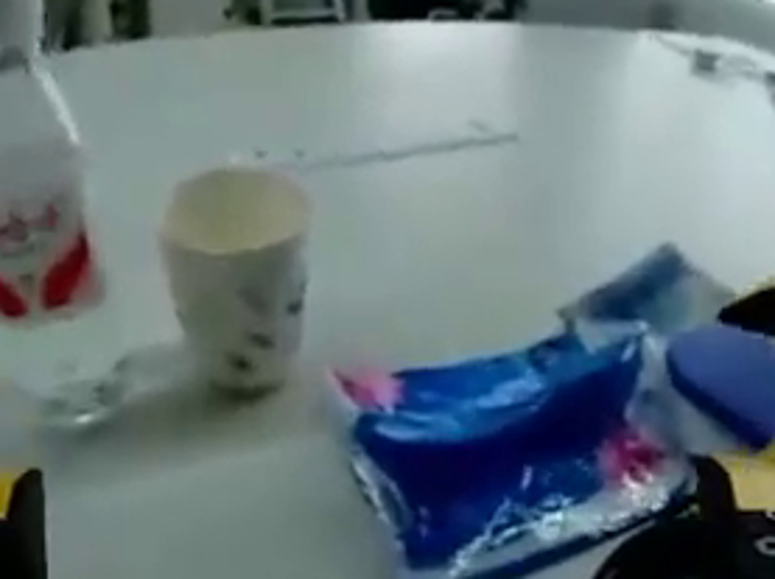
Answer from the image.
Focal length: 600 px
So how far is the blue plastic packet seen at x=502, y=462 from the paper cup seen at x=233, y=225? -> 14.7 cm.
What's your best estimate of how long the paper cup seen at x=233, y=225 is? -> 9.8 cm.
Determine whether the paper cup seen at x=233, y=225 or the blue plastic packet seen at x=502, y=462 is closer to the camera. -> The blue plastic packet.
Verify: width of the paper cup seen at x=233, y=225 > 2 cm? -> Yes.
